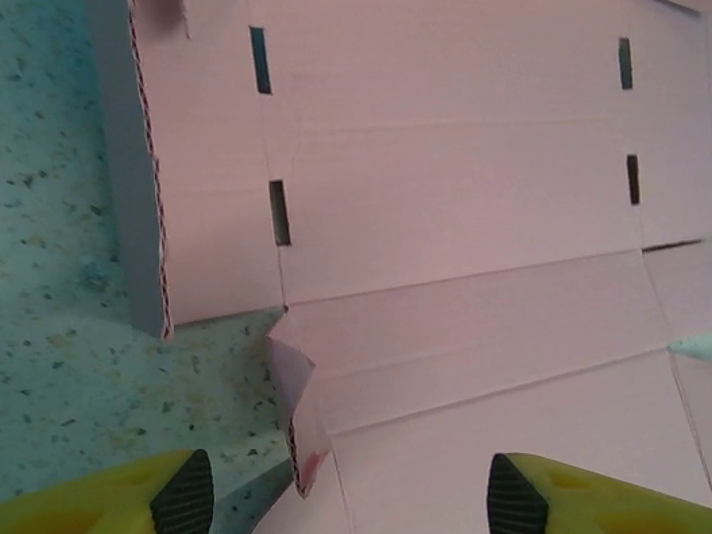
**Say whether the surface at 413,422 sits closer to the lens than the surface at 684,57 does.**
yes

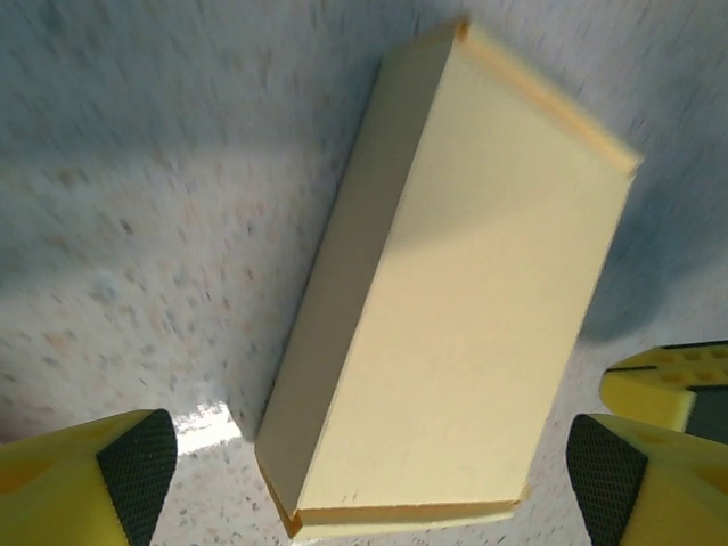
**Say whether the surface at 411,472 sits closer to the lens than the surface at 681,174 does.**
yes

